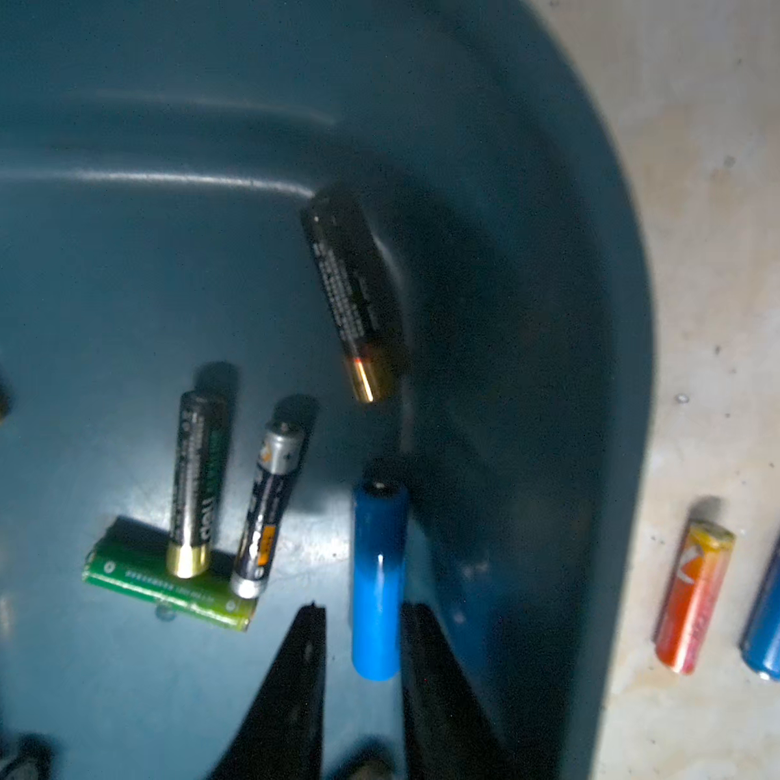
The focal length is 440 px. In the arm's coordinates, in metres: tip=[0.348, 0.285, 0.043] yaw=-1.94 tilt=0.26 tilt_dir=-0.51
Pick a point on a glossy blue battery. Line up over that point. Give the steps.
Glossy blue battery: at (376, 573)
Spot straight below the gripper: (341, 558)
Error right in the image ≈ 0.008 m
Error up in the image ≈ 0.003 m
Image right, in the arm's axes = (cos(yaw), sin(yaw)) = (cos(-1.94), sin(-1.94)) = (-0.361, -0.933)
Image up, in the arm's axes = (-sin(yaw), cos(yaw)) = (0.933, -0.361)
Move = error right × image right + error up × image up = 0.008 × (-0.361, -0.933) + 0.003 × (0.933, -0.361) = (0.000, -0.009) m
Goal = tip + move = (0.348, 0.285) + (0.000, -0.009) = (0.348, 0.276) m
Distance to move = √(0.000² + (-0.009)²) = 0.009 m
Lined up before moving (within 0.02 m)? 0.009 < 0.02, so yes
